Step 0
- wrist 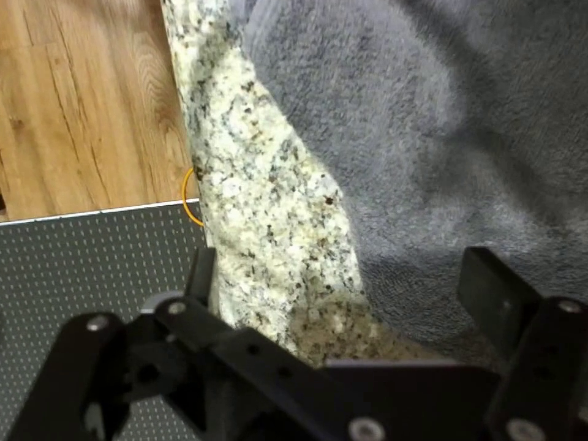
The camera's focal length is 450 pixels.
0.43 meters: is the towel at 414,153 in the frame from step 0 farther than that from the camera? no
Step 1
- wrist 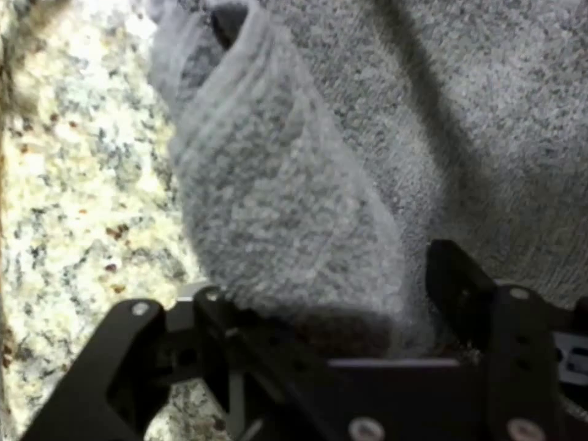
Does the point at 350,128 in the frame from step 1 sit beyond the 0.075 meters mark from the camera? yes
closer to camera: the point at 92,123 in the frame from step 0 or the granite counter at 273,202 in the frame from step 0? It's the granite counter at 273,202 in the frame from step 0.
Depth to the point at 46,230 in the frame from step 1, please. Roughly 0.154 meters from the viewpoint.
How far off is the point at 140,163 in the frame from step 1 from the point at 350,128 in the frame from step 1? Estimated: 0.076 meters.
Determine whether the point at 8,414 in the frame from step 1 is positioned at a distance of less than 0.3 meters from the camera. yes
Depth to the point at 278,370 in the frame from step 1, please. 0.085 meters or so.
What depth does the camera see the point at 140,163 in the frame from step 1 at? Close to 0.158 meters.
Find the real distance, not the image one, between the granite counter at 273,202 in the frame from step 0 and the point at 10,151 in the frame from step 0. Around 1.152 meters, point to point.
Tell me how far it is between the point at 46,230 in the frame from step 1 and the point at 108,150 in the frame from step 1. Looks like 0.036 meters.
